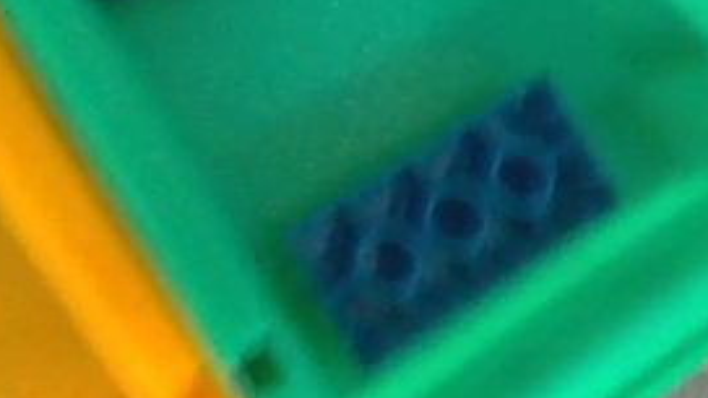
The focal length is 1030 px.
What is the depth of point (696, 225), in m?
0.208
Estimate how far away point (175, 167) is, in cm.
13.7
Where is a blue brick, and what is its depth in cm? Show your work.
Location: (498, 191)
Opposite edges: (323, 304), (583, 142)
Span in pixels = √((583 - 323)² + (304 - 142)²) = 306 px
Actual span ≈ 6.2 cm
Distance = focal length × actual span / span in pixels = 1030 × 6.2 / 306 = 20.9 cm
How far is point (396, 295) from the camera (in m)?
0.196
